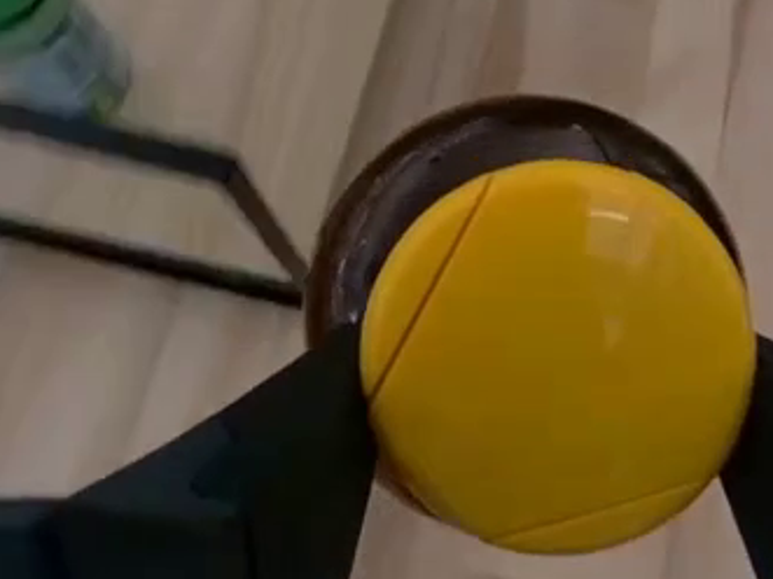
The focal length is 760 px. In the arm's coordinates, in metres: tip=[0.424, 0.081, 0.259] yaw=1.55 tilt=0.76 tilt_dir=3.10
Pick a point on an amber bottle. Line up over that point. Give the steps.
Amber bottle: pixel (547, 344)
Spot straight below the gripper: (553, 366)
Error right in the image: about -0.004 m
Error up in the image: about -0.003 m
Image right, in the arm's axes = (cos(yaw), sin(yaw)) = (cos(1.55), sin(1.55)) = (0.021, 1.000)
Image up, in the arm's axes = (-sin(yaw), cos(yaw)) = (-1.000, 0.021)
Move = error right * image right + error up * image up = -0.004 * (0.021, 1.000) + (-0.003) * (-1.000, 0.021) = (0.003, -0.004) m
Target = tip + move = (0.424, 0.081) + (0.003, -0.004) = (0.427, 0.077) m
Distance to move = sqrt(0.003^2 + (-0.004)^2) = 0.005 m
Lined up before moving (within 0.02 m)? 0.005 < 0.02, so yes
